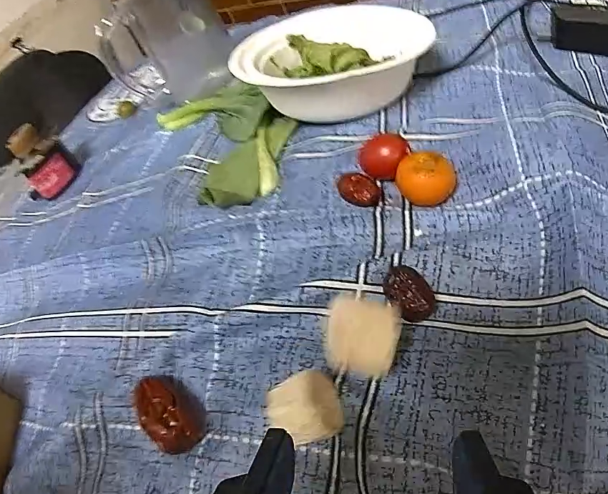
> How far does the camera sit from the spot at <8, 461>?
9.3 inches
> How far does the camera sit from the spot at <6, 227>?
17.7 inches
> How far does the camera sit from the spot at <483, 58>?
12.9 inches
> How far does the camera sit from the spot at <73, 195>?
16.8 inches
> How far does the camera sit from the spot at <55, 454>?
8.7 inches
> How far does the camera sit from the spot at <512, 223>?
8.3 inches
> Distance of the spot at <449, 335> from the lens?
7.3 inches
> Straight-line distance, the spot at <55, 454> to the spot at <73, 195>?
11.3 inches
